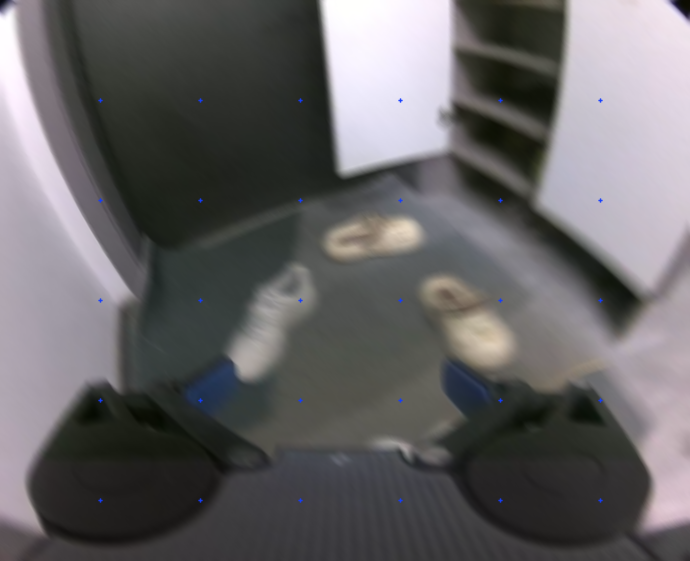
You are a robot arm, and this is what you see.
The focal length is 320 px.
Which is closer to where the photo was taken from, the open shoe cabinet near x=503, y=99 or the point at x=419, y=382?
point at x=419, y=382
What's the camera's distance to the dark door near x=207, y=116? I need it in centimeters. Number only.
75
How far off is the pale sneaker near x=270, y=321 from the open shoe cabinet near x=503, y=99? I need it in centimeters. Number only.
91
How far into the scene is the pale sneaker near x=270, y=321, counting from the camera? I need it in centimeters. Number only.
65
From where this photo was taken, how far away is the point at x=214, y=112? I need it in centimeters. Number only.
75
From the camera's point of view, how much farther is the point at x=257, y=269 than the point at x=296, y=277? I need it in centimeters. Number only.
17
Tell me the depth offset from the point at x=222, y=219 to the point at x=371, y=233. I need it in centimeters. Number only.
-13
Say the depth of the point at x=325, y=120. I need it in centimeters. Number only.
91
